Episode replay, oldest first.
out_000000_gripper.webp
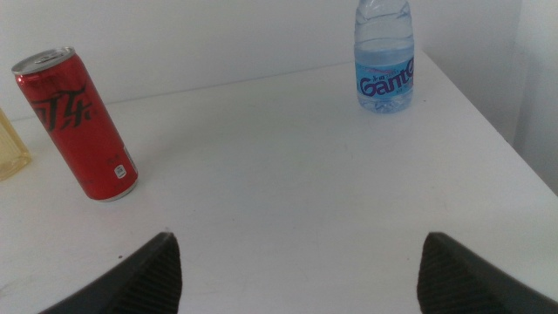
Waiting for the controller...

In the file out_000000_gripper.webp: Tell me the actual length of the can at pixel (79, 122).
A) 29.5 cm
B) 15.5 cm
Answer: B)
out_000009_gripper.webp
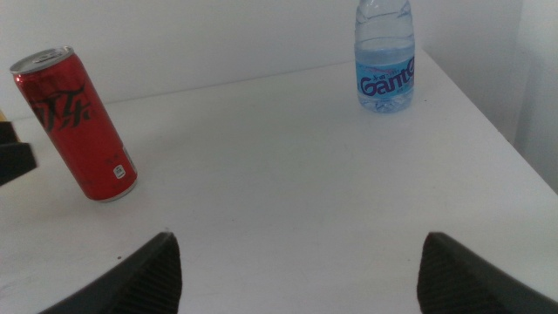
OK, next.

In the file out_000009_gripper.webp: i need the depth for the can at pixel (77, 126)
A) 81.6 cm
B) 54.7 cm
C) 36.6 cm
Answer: C)
